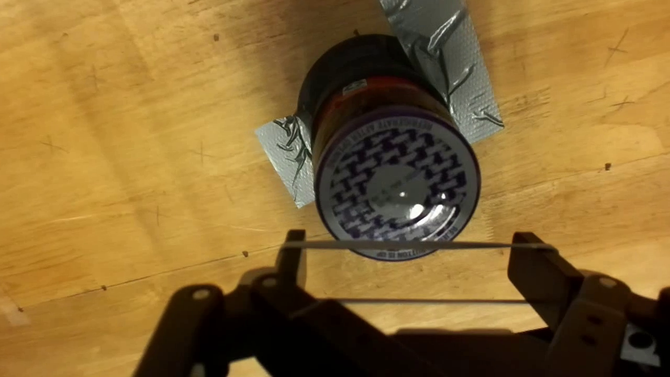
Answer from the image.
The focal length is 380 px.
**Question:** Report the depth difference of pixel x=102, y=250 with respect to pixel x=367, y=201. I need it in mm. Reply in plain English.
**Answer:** The depth of pixel x=102, y=250 exceeds that of pixel x=367, y=201 by 161 millimeters.

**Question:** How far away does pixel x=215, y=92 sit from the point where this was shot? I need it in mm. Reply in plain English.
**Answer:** Pixel x=215, y=92 has a depth from the camera of 267 millimeters.

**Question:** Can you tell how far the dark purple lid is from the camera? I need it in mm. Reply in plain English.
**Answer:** The camera sees the dark purple lid at a depth of 157 millimeters.

